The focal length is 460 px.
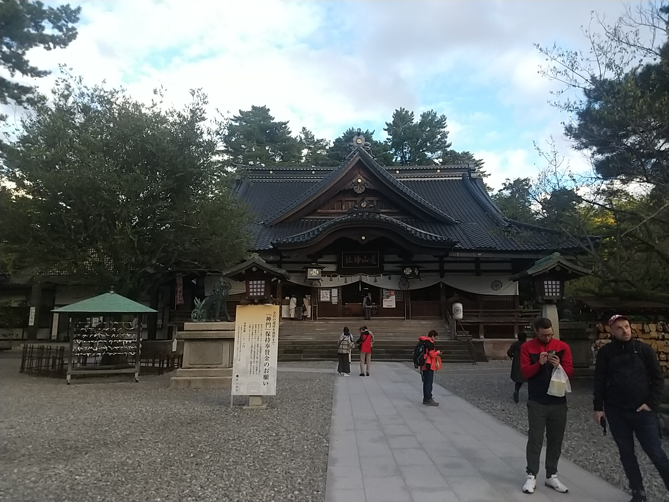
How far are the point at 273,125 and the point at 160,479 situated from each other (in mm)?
45711

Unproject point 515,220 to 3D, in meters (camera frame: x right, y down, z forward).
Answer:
(6.12, -1.02, 15.49)

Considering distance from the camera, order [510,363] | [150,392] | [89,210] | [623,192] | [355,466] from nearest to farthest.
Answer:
[355,466] < [623,192] < [150,392] < [89,210] < [510,363]

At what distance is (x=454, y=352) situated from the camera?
56.3ft

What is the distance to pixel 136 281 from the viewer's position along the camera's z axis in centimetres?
1415

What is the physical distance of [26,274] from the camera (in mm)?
19594

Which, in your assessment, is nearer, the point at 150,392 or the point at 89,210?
the point at 150,392

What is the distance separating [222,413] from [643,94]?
884 centimetres

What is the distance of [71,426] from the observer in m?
6.76

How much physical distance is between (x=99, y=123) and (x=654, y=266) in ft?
49.5

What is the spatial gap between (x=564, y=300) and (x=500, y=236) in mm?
9498

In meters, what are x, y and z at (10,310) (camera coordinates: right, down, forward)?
(-15.93, 2.92, 22.53)

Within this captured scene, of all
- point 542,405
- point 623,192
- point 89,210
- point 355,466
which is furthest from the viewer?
point 89,210

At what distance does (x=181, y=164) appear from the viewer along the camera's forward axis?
13.2m

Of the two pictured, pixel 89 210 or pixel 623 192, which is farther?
pixel 89 210

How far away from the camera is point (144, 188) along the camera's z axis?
12523 mm

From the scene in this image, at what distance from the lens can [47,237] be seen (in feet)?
40.1

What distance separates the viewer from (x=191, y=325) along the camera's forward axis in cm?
1041

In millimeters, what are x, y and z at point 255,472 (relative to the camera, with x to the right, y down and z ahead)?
(-813, 2272, 4699)

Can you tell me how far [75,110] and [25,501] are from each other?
12483 millimetres

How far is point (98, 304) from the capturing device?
11180 millimetres

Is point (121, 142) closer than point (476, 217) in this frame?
Yes

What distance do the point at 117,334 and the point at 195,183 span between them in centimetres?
486
